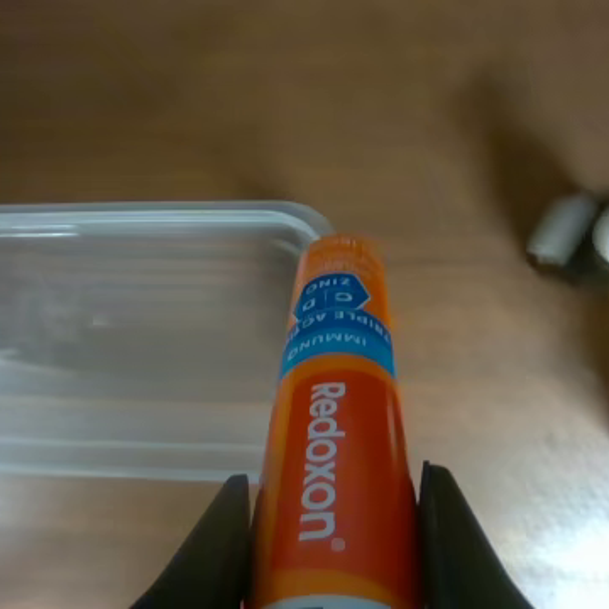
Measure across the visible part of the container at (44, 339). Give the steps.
Real size ~ 18.6 cm
Edges: (49, 205), (49, 472)
Size in pixels = 472 - 205 = 267 px
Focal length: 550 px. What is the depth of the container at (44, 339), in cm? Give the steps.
Distance = focal length * real size / size in pixels = 550 * 18.6 / 267 = 38.3 cm
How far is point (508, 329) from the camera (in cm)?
34.0
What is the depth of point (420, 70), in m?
0.330
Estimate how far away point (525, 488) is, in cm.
34.9
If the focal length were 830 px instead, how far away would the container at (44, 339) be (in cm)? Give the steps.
Distance = focal length * real size / size in pixels = 830 * 18.6 / 267 = 57.8 cm
